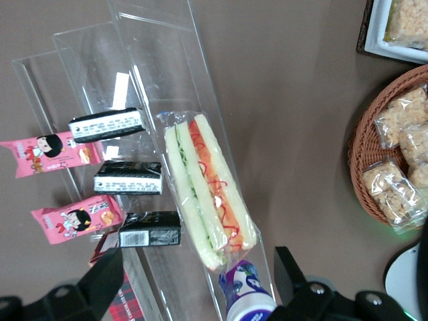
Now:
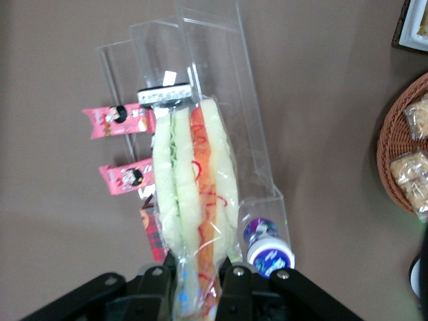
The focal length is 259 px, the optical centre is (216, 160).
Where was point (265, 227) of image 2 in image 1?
[244, 273]
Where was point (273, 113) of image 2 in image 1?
[239, 129]
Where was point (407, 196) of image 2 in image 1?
[381, 208]
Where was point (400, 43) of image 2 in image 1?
[365, 49]
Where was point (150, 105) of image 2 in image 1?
[89, 137]
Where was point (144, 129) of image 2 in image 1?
[87, 161]
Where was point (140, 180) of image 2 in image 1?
[87, 223]
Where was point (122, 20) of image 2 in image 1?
[46, 24]
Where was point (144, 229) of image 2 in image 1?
hidden
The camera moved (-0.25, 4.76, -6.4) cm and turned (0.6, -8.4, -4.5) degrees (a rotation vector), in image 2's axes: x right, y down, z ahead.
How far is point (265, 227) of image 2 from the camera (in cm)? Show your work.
Match in image 1: (244, 273)
Lens distortion: small
With the camera's turn undone = (244, 273) rotated by (-0.6, 8.4, 4.5) degrees = (274, 283)
Shift in y = 283 - 227 = 56 px
Pixels from centre = 283 - 160 = 123 px
Depth = (focal length × move down - pixels from centre × move ahead) / shift = (259 × 4.76 - 123 × (-6.4)) / 56 = (1232.84 - (-787.2)) / 56 = 2020.04 / 56 = 36.1 cm
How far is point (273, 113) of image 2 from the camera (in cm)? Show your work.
Match in image 1: (239, 129)
Lens distortion: small
With the camera's turn undone = (239, 129) rotated by (-0.6, 8.4, 4.5) degrees = (280, 134)
Shift in y = 134 - 113 = 21 px
Pixels from centre = 134 - 160 = -26 px
Depth = (focal length × move down - pixels from centre × move ahead) / shift = (259 × 4.76 - (-26) × (-6.4)) / 21 = (1232.84 - 166.4) / 21 = 1066.44 / 21 = 50.8 cm
